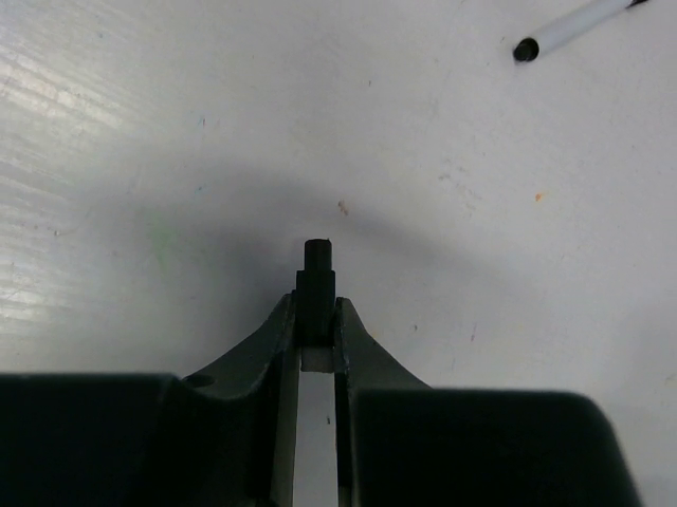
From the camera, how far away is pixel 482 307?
19.9 cm

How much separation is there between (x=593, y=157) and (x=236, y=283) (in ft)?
0.637

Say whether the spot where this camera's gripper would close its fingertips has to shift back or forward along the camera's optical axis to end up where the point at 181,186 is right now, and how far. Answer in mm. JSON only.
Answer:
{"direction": "back", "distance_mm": 21}

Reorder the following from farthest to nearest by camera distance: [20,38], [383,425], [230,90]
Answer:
1. [230,90]
2. [20,38]
3. [383,425]

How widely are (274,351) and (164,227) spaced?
0.060 meters

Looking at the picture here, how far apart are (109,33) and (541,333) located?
0.230 metres

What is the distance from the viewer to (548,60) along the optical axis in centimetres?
18.8

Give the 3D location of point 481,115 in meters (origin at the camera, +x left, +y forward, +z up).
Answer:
(-0.062, 0.176, 0.060)

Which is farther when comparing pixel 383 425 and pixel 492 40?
pixel 492 40

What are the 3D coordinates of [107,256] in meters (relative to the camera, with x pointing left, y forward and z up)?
(0.069, 0.123, 0.000)

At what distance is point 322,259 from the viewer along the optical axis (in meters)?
0.129

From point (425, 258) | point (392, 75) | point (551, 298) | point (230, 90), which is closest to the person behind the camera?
point (230, 90)

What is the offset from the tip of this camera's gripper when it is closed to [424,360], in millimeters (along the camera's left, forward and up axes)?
(-46, 39, -30)

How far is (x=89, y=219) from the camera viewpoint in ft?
0.390

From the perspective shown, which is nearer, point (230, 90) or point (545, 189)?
point (230, 90)

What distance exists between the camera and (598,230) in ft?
0.749

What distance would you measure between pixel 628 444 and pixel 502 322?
7.21 inches

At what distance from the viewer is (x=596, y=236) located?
229mm

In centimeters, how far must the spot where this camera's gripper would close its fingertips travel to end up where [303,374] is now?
3.1

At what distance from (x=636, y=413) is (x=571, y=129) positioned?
216 millimetres

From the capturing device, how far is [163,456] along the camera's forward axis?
39mm

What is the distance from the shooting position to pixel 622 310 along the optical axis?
0.256 metres

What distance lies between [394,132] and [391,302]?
0.225 ft

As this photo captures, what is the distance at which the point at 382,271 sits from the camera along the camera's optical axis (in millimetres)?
168

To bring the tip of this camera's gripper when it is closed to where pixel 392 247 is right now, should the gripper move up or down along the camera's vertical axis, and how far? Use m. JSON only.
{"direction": "up", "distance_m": 0.021}

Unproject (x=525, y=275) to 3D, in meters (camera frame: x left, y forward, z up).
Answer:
(-0.095, 0.208, -0.010)

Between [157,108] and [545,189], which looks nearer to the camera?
[157,108]
